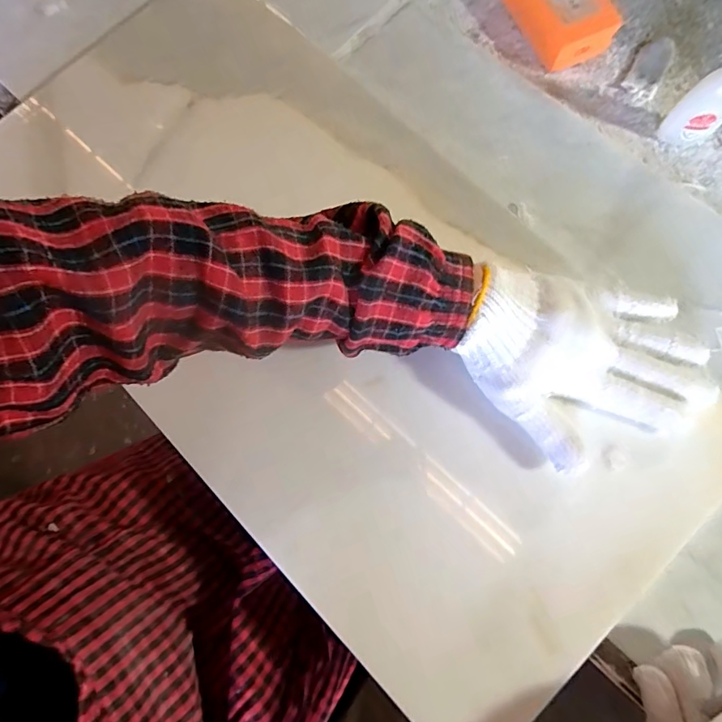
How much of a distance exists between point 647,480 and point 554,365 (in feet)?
0.341

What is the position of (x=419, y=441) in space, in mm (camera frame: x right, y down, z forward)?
(44, 59, 336)

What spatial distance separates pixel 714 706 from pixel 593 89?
454 millimetres

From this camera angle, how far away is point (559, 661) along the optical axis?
289 millimetres

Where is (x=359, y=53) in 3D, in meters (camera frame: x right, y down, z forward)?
(0.000, -0.273, 0.407)

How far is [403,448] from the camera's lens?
0.338 meters

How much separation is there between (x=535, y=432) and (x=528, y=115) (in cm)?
27.0

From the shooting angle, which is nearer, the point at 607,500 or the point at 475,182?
the point at 607,500

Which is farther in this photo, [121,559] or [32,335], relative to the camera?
[121,559]

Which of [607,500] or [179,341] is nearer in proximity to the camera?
[179,341]

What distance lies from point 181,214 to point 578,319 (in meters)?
0.237

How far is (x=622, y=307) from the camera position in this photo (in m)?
0.312

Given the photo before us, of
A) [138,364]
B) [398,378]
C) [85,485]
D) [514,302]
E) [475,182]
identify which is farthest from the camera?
[85,485]

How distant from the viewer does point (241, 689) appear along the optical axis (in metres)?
0.360

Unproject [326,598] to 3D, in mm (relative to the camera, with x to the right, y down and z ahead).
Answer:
(-23, 161, 315)

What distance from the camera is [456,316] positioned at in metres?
0.276

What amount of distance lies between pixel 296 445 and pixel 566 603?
21.5 cm

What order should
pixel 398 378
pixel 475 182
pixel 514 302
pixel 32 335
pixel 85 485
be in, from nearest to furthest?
pixel 32 335
pixel 514 302
pixel 398 378
pixel 475 182
pixel 85 485

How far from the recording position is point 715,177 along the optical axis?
366 millimetres

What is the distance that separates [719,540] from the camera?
30.3 cm

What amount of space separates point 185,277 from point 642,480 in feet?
1.015

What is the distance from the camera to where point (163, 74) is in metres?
0.400

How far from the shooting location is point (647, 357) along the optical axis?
0.305 metres
